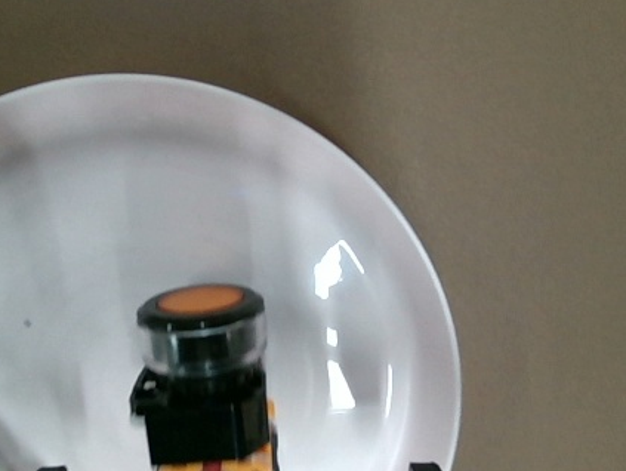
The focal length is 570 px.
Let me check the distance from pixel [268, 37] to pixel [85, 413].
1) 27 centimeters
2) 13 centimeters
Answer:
2)
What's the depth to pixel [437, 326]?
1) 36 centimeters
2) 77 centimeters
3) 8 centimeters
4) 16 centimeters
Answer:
4)
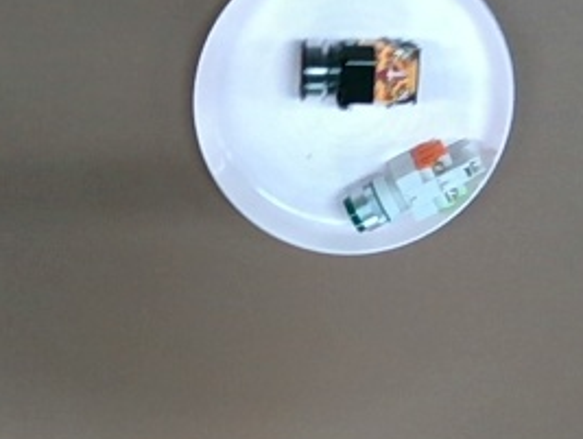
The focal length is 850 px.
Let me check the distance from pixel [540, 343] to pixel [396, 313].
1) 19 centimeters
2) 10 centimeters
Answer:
2)
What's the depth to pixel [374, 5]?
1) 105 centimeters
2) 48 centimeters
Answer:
2)
